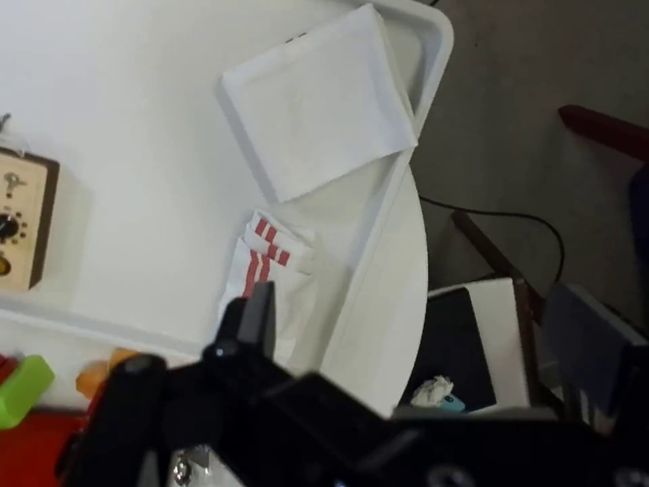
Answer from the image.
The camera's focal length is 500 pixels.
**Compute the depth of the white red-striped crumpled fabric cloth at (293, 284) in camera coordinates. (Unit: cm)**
Approx. 55.8 cm.

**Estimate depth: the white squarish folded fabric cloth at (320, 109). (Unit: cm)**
Approx. 51.3 cm.

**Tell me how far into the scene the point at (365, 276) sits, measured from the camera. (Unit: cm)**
Approx. 58.7 cm.

